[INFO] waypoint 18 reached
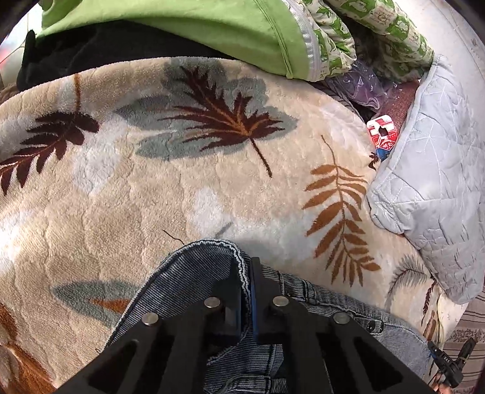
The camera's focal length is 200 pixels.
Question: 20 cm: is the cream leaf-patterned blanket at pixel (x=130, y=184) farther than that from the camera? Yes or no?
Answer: no

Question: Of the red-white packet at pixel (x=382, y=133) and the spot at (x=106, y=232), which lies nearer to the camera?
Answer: spot at (x=106, y=232)

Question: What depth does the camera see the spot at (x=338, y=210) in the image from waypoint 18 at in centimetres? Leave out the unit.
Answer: 18.4

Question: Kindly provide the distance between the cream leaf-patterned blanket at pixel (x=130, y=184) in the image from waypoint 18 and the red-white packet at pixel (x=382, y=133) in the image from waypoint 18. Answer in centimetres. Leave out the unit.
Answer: 39.8

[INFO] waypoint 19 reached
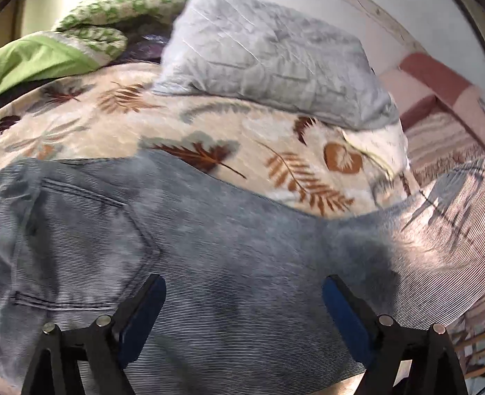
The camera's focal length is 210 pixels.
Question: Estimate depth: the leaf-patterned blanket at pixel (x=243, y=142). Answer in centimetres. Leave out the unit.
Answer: 33.9

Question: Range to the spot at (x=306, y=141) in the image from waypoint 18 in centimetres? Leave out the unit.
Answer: 20.5

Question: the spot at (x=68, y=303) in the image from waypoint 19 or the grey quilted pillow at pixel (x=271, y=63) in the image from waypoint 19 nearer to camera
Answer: spot at (x=68, y=303) in the image from waypoint 19

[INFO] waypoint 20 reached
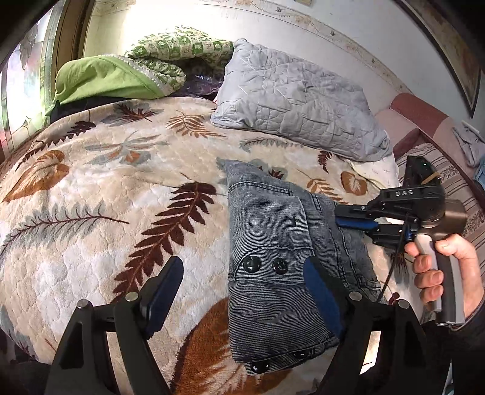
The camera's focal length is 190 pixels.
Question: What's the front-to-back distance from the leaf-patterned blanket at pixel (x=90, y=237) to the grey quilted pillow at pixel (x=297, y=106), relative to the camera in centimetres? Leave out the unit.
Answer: 29.9

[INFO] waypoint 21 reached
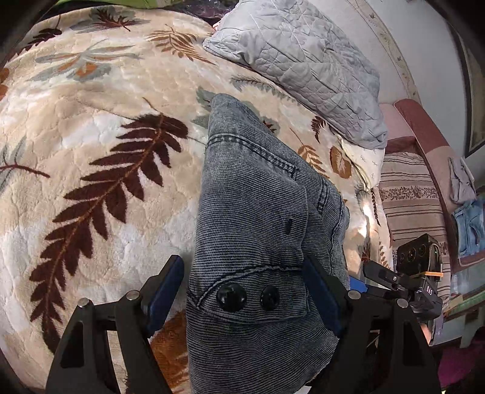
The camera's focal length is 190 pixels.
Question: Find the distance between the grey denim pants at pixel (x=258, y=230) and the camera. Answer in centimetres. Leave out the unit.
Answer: 10.6

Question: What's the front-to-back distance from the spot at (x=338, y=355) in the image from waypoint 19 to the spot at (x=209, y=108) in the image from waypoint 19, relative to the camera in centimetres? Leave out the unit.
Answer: 25.5

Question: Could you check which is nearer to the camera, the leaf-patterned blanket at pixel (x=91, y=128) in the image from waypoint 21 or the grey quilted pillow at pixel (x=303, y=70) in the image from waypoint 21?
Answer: leaf-patterned blanket

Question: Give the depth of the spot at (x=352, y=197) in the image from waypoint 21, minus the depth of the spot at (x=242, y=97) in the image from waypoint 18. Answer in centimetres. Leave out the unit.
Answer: 20.1

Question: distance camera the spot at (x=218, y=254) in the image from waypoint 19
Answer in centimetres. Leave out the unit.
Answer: 18.0

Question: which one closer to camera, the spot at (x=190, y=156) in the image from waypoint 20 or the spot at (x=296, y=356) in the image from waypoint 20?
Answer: spot at (x=296, y=356) in the image from waypoint 20

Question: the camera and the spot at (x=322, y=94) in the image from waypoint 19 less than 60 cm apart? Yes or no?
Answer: yes

